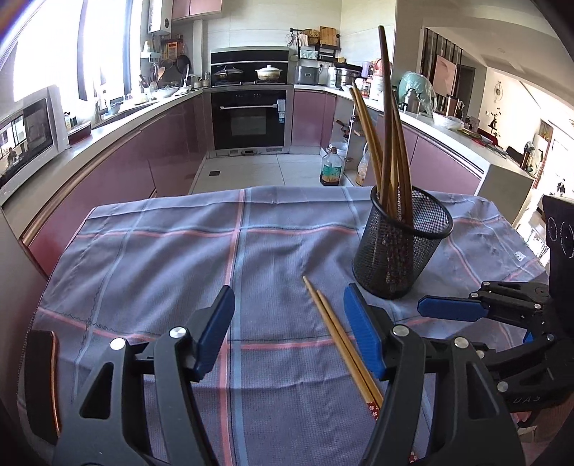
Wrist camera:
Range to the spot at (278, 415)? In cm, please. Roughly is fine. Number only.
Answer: 13
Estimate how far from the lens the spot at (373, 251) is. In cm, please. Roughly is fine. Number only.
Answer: 20
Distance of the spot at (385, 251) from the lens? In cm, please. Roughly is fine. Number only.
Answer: 19
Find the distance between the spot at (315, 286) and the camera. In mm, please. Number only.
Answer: 227
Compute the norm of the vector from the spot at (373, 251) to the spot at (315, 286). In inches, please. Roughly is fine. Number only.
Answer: 3
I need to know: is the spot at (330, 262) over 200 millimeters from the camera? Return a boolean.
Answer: true
